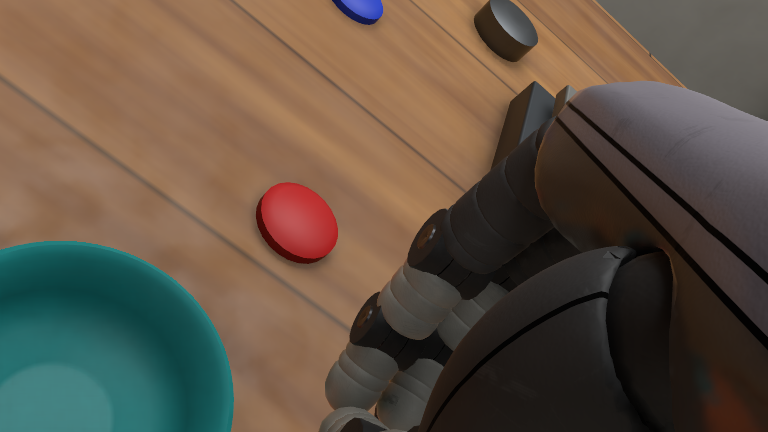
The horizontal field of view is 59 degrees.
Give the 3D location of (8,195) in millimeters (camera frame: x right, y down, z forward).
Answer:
(-126, -7, 229)

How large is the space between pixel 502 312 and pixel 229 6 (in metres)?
0.302

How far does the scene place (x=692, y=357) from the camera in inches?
2.47

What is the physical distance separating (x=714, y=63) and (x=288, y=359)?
274.3cm

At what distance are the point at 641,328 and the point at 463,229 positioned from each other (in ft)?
0.239

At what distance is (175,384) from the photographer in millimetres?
211

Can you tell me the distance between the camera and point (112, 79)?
27.9cm

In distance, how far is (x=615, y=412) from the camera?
0.239 feet

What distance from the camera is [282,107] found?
33.1 centimetres

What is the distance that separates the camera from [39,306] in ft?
0.659

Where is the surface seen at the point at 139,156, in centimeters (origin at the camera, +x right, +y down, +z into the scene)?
(-9.6, -2.3, 26.8)

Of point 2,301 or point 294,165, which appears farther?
point 294,165

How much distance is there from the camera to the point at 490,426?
0.269 feet

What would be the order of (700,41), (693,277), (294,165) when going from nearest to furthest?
1. (693,277)
2. (294,165)
3. (700,41)

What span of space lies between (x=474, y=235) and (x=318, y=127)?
210 mm

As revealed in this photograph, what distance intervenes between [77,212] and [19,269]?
0.056 metres

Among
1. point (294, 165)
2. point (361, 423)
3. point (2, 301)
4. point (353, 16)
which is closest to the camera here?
point (361, 423)

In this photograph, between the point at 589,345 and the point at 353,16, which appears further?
the point at 353,16

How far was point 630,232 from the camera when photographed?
84 mm

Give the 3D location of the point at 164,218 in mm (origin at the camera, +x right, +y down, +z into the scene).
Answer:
(-84, 1, 260)

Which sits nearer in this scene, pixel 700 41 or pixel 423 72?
pixel 423 72

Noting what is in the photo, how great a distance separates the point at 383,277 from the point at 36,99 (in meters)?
0.160

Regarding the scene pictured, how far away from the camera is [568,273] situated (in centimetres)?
8.1
